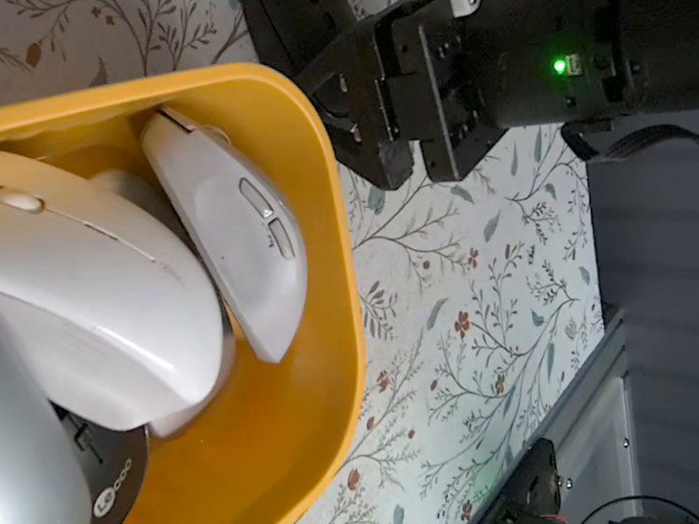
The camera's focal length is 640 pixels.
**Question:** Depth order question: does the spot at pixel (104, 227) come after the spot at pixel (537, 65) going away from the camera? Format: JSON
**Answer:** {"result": false}

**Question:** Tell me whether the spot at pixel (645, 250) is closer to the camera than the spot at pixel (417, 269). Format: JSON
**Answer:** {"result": false}

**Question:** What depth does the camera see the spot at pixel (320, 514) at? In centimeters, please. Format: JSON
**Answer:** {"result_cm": 36.9}

